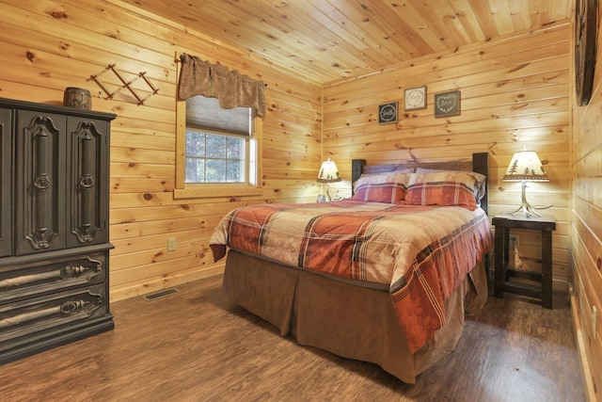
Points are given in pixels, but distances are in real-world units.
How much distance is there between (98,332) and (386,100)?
3.52 metres

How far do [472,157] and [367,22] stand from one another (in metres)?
1.62

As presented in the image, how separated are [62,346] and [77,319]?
0.15m

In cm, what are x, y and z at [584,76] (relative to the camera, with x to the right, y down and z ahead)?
(124, -54, 137)

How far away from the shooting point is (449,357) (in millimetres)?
1692

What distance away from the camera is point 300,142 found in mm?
4098

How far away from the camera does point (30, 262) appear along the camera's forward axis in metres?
1.70

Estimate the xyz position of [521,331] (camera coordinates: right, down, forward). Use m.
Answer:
(1.39, 0.82, 1.98)

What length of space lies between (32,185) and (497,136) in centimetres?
361

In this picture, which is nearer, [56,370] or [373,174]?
[56,370]

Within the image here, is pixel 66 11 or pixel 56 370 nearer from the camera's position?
pixel 56 370

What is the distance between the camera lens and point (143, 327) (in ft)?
6.72

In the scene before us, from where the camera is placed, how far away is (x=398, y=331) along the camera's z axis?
1465 millimetres

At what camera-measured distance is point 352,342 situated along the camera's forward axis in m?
1.63

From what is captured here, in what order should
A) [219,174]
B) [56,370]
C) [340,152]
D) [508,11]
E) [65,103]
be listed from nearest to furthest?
[56,370], [65,103], [508,11], [219,174], [340,152]

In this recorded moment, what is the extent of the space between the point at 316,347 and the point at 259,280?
22.9 inches

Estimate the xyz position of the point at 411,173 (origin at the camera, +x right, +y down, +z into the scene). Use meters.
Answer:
(1.13, -0.28, 3.21)

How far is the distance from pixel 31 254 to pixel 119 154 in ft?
3.28

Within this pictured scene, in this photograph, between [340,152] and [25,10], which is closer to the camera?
[25,10]

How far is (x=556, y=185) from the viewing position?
2.71m

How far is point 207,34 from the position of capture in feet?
9.87

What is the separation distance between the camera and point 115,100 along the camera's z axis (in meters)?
2.44

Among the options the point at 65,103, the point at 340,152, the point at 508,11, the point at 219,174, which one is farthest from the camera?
the point at 340,152
